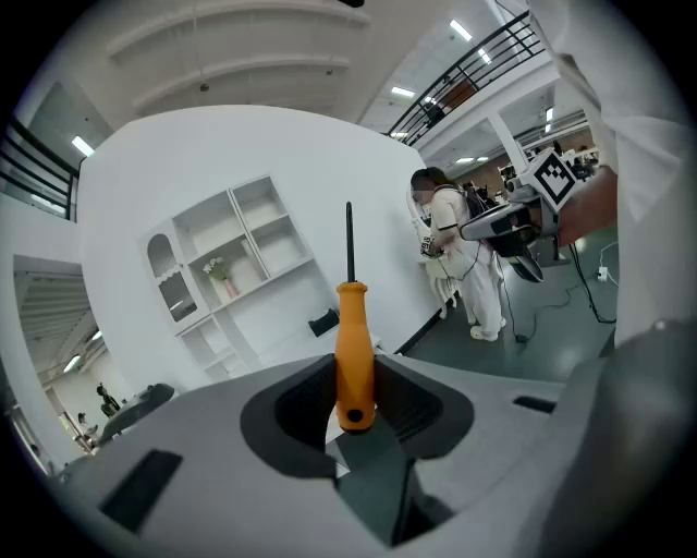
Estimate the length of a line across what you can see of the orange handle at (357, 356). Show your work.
Real size ≈ 2.4 cm
Edge pixels: (335, 357), (372, 356)
Size in pixels = sqrt((372 - 335)^2 + (357 - 356)^2) = 37 px
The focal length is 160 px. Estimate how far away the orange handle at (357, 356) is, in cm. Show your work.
Distance from the camera = focal length * real size / size in pixels = 160 * 2.4 / 37 = 10.4 cm
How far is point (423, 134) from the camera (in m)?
3.385
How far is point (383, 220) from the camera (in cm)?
158.1
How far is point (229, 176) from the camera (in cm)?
97.4
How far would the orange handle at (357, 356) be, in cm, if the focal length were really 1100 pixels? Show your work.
Distance from the camera = focal length * real size / size in pixels = 1100 * 2.4 / 37 = 71.4 cm
